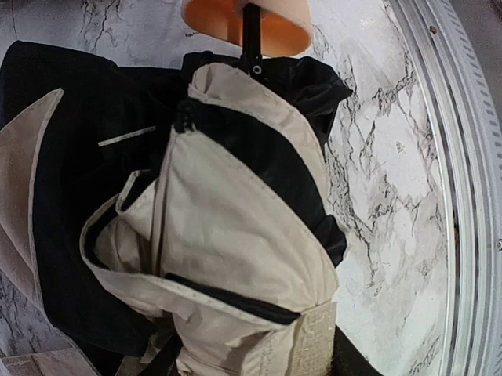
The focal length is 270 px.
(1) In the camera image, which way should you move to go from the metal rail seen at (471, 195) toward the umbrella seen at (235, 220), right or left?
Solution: left
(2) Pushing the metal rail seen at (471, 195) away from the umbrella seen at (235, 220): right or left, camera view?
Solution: right
